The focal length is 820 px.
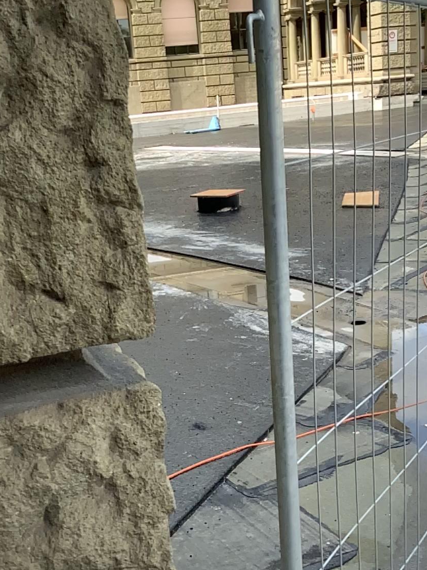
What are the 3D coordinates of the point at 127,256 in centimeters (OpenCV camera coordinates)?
(-10, -3, 100)

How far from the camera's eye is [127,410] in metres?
1.02

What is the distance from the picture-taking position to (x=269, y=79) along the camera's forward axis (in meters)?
1.37

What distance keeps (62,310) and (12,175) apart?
167 mm

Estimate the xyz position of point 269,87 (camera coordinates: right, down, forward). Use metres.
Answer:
(0.09, -0.33, 1.37)

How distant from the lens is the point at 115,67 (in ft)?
3.10

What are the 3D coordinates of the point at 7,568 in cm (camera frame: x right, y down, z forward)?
(-26, 36, 103)

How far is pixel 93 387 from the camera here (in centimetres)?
103

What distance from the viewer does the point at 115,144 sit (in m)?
0.95

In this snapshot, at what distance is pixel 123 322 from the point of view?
101 centimetres

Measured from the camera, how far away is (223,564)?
3.11 metres

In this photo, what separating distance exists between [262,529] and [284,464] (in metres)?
1.92

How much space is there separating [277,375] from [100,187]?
0.64 meters

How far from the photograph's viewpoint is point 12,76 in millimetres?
914

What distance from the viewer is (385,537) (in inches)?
124
